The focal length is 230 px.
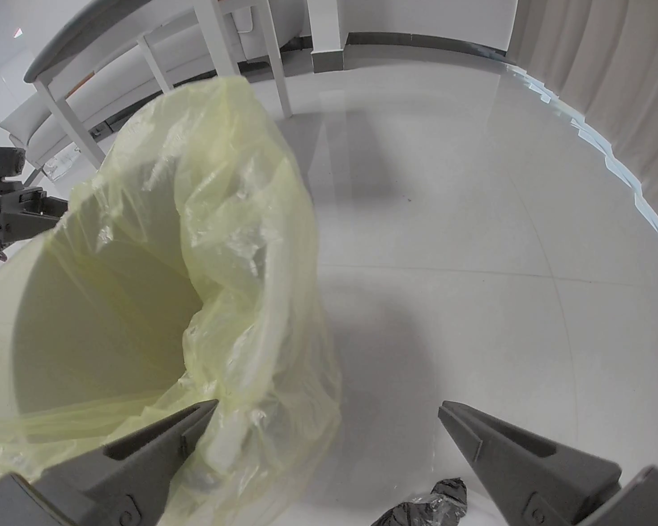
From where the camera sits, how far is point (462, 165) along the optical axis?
471 mm

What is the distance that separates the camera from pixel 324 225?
408mm

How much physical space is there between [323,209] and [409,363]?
11.80 inches

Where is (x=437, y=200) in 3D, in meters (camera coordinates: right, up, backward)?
(0.206, 0.123, -0.417)

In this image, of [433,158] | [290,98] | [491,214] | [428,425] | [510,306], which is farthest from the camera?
[290,98]

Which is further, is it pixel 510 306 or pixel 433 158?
pixel 433 158

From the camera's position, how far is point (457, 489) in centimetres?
15.8

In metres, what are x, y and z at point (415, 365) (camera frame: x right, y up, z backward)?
(0.113, -0.130, -0.270)

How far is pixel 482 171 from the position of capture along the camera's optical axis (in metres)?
0.459

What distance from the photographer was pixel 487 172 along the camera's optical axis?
455 millimetres

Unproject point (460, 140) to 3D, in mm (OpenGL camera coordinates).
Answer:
(339, 328, -529)

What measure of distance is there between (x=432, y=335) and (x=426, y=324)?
0.056 feet

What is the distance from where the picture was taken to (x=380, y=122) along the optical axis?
595 mm

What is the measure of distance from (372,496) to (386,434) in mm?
81

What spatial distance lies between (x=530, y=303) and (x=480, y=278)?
0.095 meters

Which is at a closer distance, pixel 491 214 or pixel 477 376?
pixel 477 376

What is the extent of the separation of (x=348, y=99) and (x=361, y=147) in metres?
0.321

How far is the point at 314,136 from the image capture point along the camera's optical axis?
22.92 inches

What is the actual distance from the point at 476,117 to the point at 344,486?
957mm

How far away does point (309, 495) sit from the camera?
0.195 metres

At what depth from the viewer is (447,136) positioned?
0.541 m

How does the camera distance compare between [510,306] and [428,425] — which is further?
[510,306]

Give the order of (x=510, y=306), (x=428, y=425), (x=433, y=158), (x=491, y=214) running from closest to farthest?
(x=428, y=425)
(x=510, y=306)
(x=491, y=214)
(x=433, y=158)
